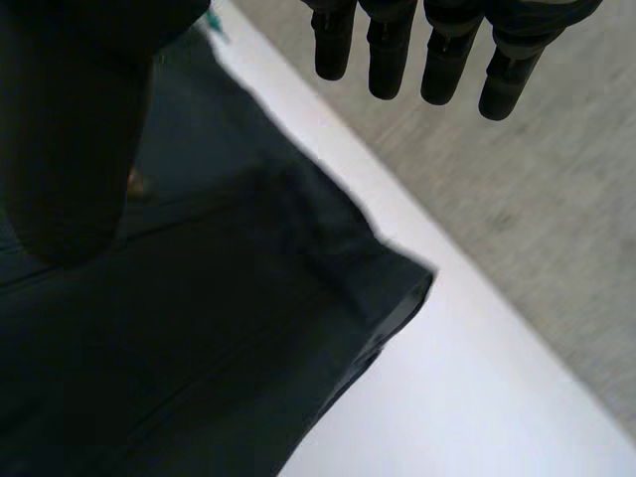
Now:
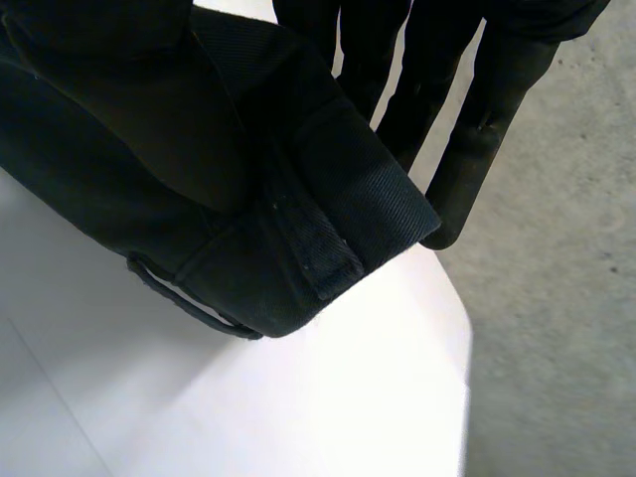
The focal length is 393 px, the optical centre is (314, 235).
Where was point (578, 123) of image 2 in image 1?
out of view
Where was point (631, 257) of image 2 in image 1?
out of view
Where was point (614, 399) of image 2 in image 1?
out of view
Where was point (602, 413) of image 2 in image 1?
out of view
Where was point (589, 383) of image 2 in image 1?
out of view
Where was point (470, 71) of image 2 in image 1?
[627, 227]
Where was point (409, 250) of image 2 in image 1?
[610, 454]
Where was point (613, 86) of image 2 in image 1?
out of view
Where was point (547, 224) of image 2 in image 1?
out of view
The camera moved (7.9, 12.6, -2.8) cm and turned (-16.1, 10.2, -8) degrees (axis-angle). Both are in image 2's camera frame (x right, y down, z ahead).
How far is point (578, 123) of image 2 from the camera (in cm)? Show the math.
In image 1: out of view, so can't triangulate
Depth by eye: about 50.0 cm
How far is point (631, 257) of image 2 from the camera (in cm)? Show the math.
In image 1: out of view, so can't triangulate
Depth by eye: about 52.9 cm
